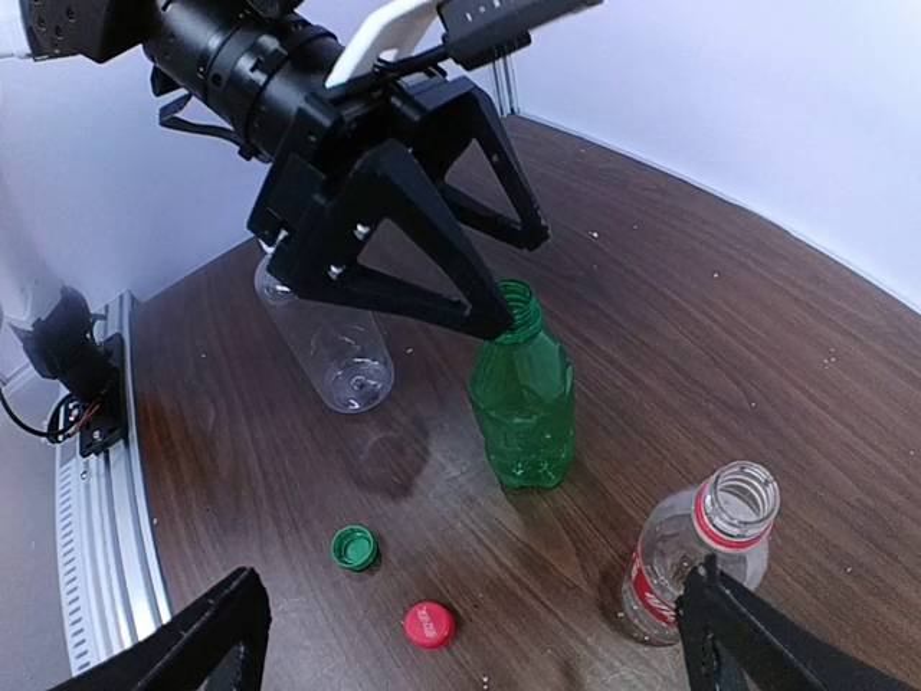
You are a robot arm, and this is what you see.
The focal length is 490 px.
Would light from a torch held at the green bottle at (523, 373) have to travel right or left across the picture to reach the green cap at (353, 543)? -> Left.
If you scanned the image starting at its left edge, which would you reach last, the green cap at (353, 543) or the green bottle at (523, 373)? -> The green bottle.
